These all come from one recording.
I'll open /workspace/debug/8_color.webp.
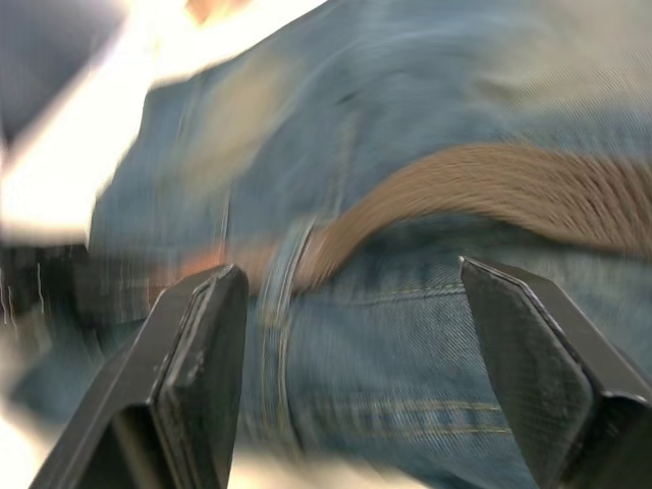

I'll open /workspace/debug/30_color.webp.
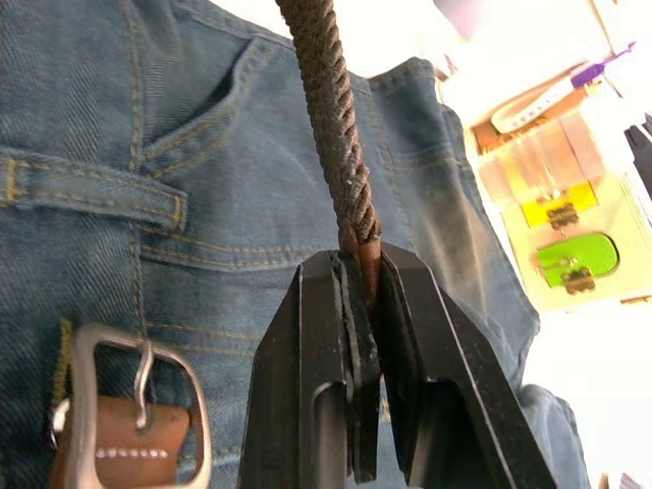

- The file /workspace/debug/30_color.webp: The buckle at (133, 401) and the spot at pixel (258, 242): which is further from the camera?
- the spot at pixel (258, 242)
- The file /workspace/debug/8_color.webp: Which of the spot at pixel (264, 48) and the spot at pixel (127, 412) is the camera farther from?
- the spot at pixel (264, 48)
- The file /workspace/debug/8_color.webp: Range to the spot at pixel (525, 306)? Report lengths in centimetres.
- 7.2 cm
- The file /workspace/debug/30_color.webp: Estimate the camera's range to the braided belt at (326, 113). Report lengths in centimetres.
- 8.1 cm
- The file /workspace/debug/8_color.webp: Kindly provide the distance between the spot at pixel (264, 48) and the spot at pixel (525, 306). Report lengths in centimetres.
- 35.7 cm
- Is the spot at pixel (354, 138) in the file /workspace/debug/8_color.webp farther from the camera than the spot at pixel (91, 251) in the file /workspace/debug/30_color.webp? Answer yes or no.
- yes
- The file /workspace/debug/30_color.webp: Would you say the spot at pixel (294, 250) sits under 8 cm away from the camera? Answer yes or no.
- no
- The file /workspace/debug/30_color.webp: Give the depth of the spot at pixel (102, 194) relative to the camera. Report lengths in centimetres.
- 12.1 cm
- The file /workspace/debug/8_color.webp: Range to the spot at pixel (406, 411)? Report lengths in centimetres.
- 12.7 cm
